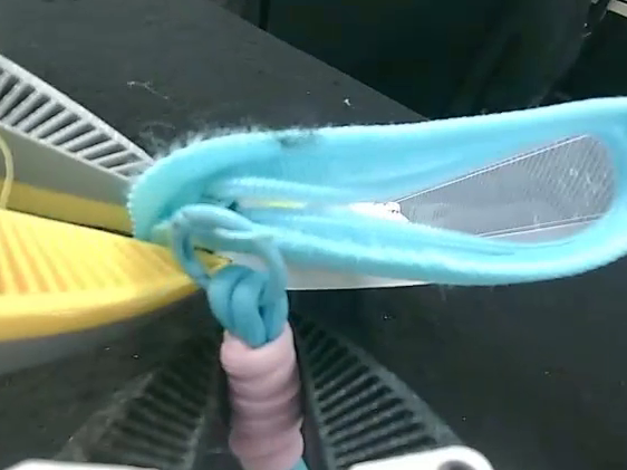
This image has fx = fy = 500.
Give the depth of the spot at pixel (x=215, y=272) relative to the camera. Maybe 108 mm.
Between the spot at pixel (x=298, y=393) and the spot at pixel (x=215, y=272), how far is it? Estimated: 32 mm.
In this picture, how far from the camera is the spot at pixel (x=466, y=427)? 240 mm.
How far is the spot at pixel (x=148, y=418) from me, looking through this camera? Approximately 91 mm.
